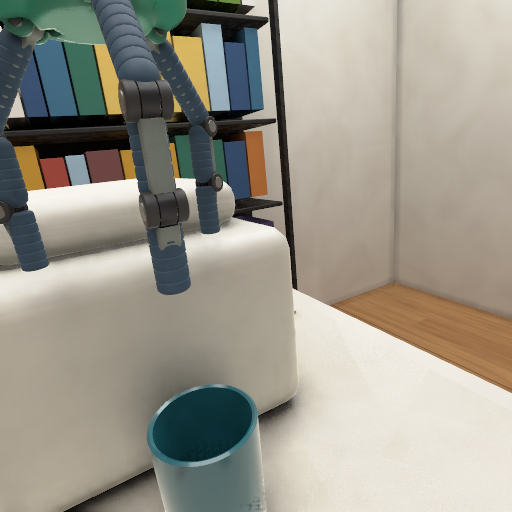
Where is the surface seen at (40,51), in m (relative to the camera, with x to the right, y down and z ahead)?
(-0.632, -0.600, 1.013)

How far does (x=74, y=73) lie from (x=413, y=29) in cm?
192.5

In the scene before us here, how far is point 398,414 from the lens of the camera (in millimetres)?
370

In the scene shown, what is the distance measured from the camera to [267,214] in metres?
1.922

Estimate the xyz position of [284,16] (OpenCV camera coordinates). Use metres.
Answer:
(0.144, -1.207, 1.741)

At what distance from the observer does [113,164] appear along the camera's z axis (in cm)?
116.7

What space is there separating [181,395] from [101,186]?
0.327 m

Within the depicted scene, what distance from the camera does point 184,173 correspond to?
1.290 metres

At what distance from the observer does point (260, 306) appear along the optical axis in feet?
1.119

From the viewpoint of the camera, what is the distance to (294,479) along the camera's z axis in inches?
12.15

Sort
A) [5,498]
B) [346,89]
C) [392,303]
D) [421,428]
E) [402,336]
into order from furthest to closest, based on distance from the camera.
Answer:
[392,303]
[346,89]
[402,336]
[421,428]
[5,498]

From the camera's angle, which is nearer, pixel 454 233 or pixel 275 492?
pixel 275 492

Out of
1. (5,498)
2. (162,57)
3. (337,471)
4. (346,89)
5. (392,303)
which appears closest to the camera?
(162,57)

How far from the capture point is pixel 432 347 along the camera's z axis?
1.720 metres

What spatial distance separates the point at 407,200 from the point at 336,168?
59.1 cm

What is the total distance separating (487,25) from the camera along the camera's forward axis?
169.9 centimetres

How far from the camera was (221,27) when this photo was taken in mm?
1318

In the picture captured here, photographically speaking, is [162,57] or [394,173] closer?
[162,57]

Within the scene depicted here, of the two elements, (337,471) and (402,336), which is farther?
(402,336)

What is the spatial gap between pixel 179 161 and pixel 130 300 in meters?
1.082

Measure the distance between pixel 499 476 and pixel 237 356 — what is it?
0.806 ft

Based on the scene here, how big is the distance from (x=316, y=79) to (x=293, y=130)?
1.022ft

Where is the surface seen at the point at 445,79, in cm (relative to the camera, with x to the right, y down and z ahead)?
(105.8, -98.6, 192.8)
